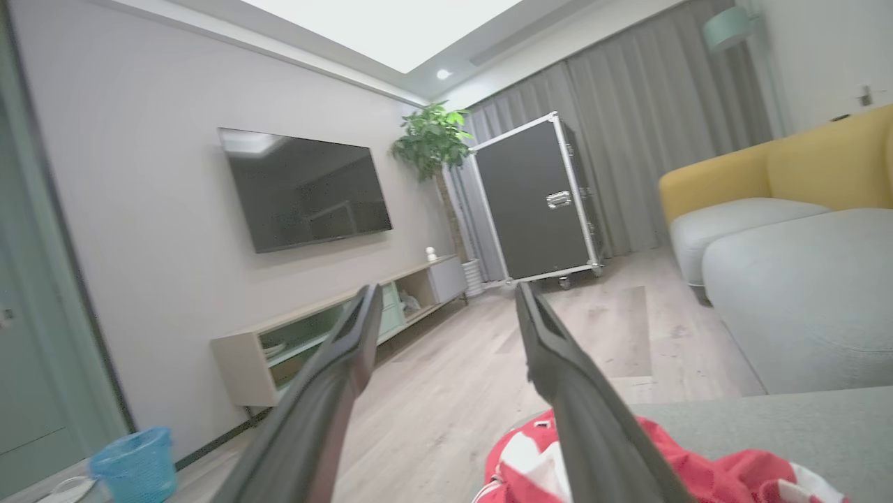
Is the wall television located at column 306, row 189's width bigger than 0.3 metres? Return JSON.
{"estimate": true}
which of the wall television located at column 306, row 189 and the black wheeled case located at column 536, row 202 does the camera see from farther away
Return JSON.
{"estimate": "black wheeled case"}
From the camera's point of view, is the blue bin located at column 136, row 464 or the garment located at column 698, row 467 farther away? Return JSON.
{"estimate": "blue bin"}
